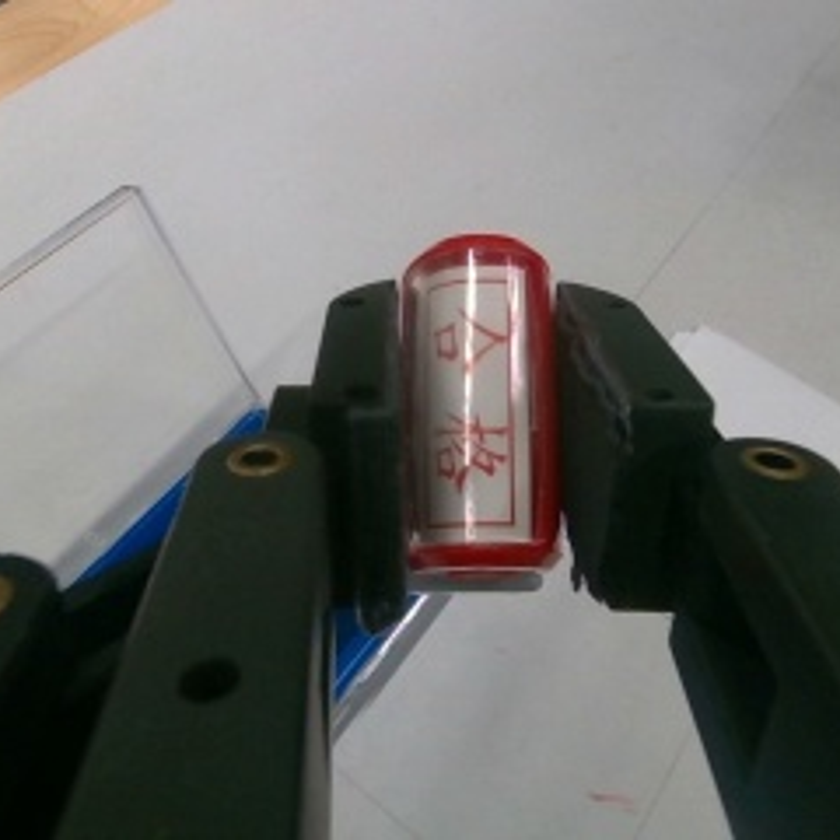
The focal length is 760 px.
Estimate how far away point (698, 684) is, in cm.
8.1
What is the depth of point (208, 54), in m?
0.38
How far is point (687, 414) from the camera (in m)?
0.08
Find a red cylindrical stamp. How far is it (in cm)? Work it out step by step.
Position in the image: (477, 285)
Endpoints: (473, 235), (487, 582)
Apparent size = sqrt((487 - 473)^2 + (582 - 235)^2) = 347 px
True size: about 4.8 cm
Distance from the camera = focal length * true size / apparent size = 760 * 4.8 / 347 = 10.5 cm
